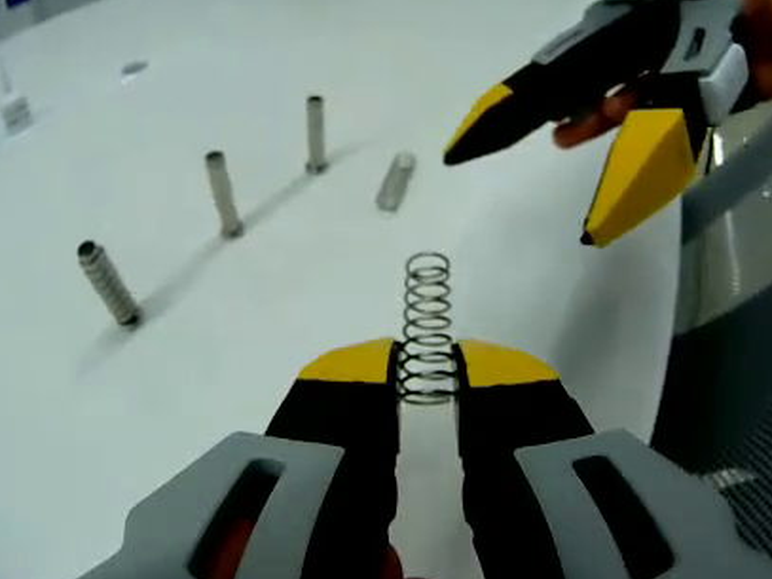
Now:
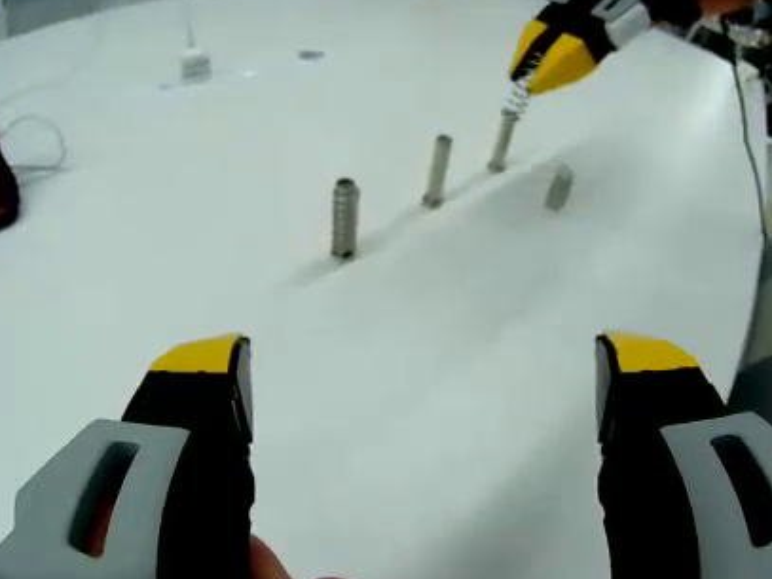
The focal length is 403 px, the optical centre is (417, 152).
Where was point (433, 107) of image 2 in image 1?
[256, 104]
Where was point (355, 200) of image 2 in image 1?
[109, 265]
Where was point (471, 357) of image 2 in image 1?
hidden
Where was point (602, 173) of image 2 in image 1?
hidden
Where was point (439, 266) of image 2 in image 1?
[235, 320]
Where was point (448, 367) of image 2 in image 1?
hidden
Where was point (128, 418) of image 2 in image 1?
on the gripper
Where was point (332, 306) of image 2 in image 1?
[124, 386]
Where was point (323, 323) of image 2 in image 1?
[117, 408]
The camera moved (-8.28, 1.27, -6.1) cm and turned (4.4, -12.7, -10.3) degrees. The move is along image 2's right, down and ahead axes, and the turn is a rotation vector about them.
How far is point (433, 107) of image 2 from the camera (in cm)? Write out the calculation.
Match in image 1: (256, 104)
Lens distortion: too large to triangulate
Depth ≈ 45.1 cm
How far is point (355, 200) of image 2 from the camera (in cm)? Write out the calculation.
Match in image 1: (109, 265)
Lens distortion: too large to triangulate
Depth ≈ 22.7 cm
